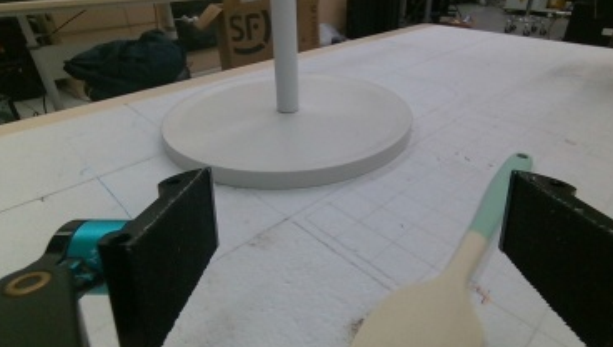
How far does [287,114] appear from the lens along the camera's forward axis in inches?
12.10

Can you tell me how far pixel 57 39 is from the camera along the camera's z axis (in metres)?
1.970

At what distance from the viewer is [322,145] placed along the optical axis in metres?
0.256

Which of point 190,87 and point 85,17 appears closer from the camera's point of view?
point 190,87

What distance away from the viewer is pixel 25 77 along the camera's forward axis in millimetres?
2182

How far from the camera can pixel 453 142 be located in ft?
0.910

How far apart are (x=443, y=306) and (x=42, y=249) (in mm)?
200

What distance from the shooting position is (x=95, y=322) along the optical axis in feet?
0.478

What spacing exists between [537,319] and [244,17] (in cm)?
189.2

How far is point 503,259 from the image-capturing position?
17.2 cm

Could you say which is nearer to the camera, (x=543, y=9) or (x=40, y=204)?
(x=40, y=204)

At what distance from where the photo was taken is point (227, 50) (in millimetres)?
1861

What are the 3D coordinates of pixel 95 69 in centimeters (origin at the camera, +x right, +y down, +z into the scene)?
(-60.3, -29.9, 105.8)

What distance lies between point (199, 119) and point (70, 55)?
1.697 metres

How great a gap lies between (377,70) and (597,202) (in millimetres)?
294

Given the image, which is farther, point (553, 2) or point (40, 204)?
point (553, 2)

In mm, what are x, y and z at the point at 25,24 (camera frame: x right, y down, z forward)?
(-1120, -597, 1486)
